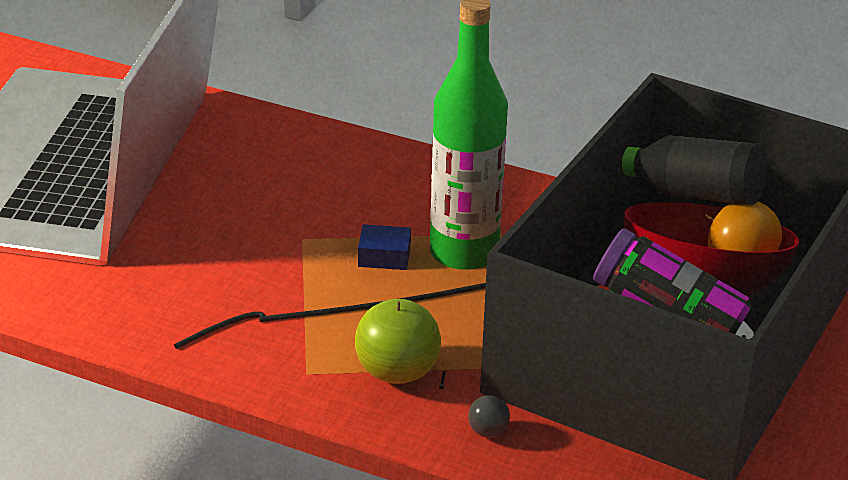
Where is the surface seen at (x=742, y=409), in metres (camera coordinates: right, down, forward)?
(0.282, 0.150, 1.505)

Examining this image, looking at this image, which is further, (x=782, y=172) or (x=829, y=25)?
(x=829, y=25)

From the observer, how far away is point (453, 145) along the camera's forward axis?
1.733 metres

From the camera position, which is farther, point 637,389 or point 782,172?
point 782,172

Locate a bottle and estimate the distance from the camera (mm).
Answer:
[468, 149], 1731 mm

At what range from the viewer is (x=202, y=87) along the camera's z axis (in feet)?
6.755

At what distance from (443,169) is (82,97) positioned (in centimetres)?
54.0

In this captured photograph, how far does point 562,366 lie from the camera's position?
1.588 m

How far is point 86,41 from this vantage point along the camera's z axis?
3589mm

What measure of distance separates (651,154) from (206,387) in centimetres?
50.1

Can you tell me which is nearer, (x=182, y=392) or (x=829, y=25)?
(x=182, y=392)

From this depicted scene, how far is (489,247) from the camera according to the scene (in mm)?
1816

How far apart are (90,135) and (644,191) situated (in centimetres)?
64.8

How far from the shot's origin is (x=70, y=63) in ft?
7.060

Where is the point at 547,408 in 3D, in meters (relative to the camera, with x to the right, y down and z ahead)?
(0.118, 0.161, 1.626)

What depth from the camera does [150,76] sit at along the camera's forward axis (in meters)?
1.766

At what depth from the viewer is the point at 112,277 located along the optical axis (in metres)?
1.798

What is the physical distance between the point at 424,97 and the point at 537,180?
149.6cm
